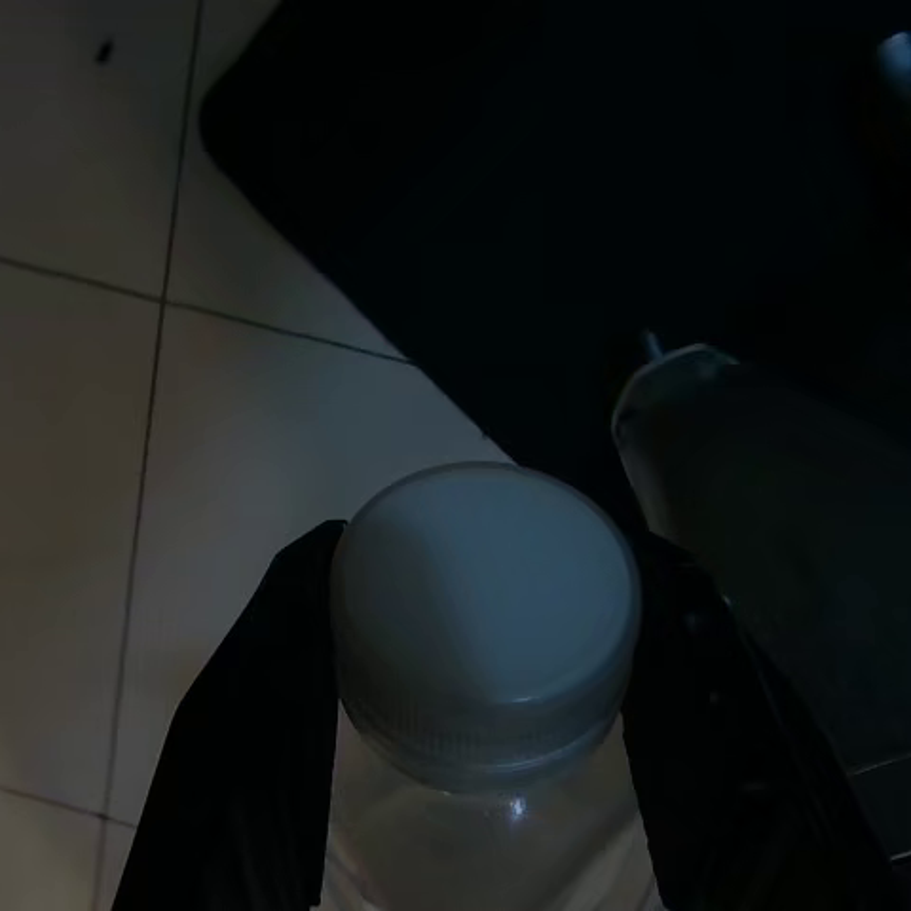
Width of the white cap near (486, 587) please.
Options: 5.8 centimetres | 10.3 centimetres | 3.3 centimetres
3.3 centimetres
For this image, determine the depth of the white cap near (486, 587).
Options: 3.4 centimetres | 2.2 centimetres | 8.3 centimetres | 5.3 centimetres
8.3 centimetres
